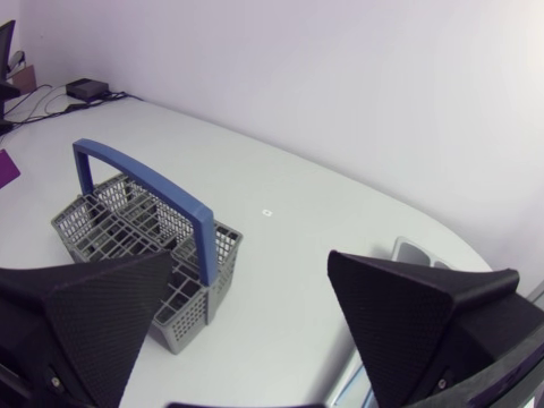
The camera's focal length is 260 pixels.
If I'm looking through this camera, how far away is the basket located at (x=144, y=231)?
A. 27.5 cm B. 13.2 cm
A.
What is the distance between the camera and point (x=372, y=239)?
A. 52.0 cm B. 87.8 cm
A.
Is the camera more than 100 cm away from point (x=367, y=230)?
A. Yes B. No
B.
Tell me which of point (x=263, y=396) and point (x=285, y=237) is more distant from the lens.
A. point (x=285, y=237) B. point (x=263, y=396)
A.
Which one is deeper in the image, point (x=329, y=57) or point (x=138, y=172)?
A. point (x=329, y=57) B. point (x=138, y=172)
A.
Using depth, how far is the basket located at (x=144, y=231) from point (x=438, y=232)?
A. 142.2 cm B. 67.0 cm C. 97.6 cm
B.
Tell me the distance from the viewpoint to point (x=438, y=232).
A. 27.2 cm B. 58.4 cm
B.
Please compute the straight-line distance between point (x=263, y=396) and point (x=372, y=239).
A. 37.9 cm B. 19.7 cm C. 5.3 cm D. 10.2 cm
A.
